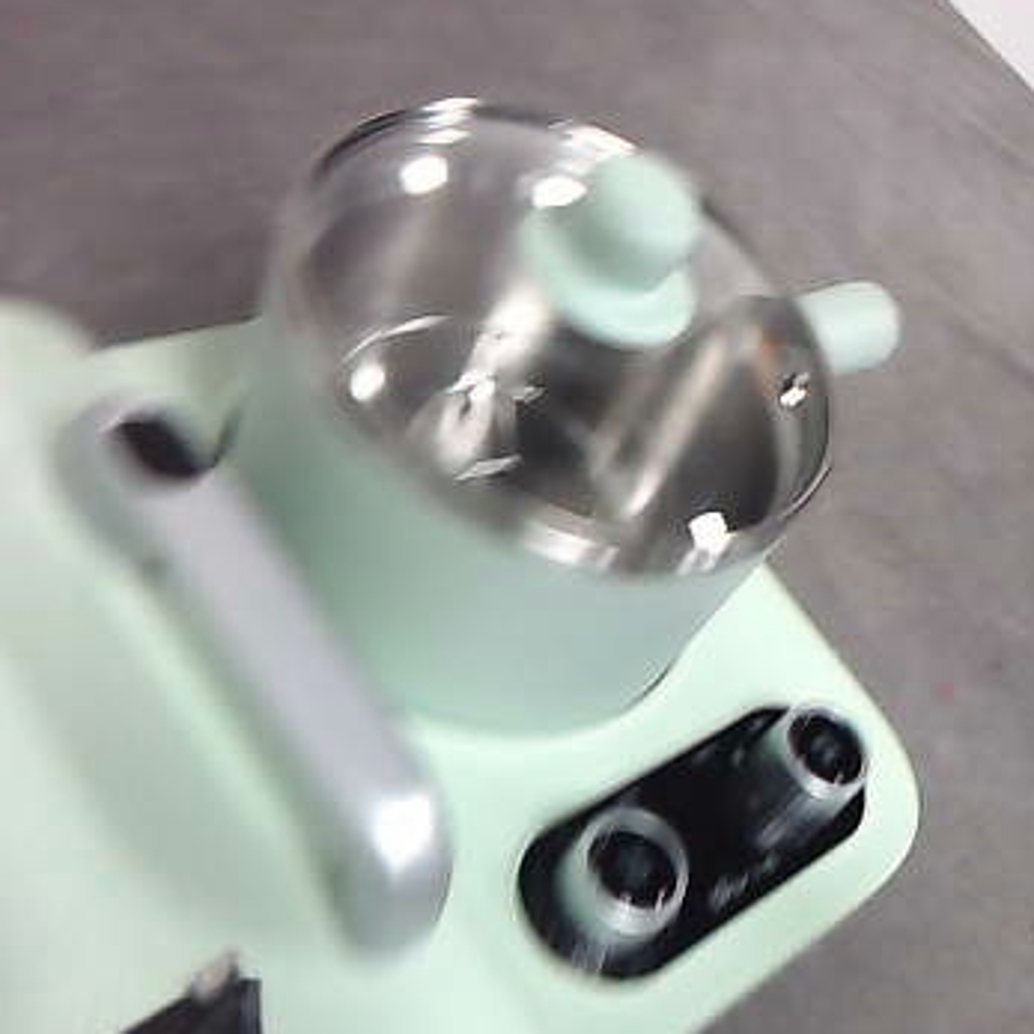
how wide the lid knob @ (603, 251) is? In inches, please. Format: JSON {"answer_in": 1.8}
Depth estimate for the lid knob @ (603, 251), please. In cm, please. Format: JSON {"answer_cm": 33.5}
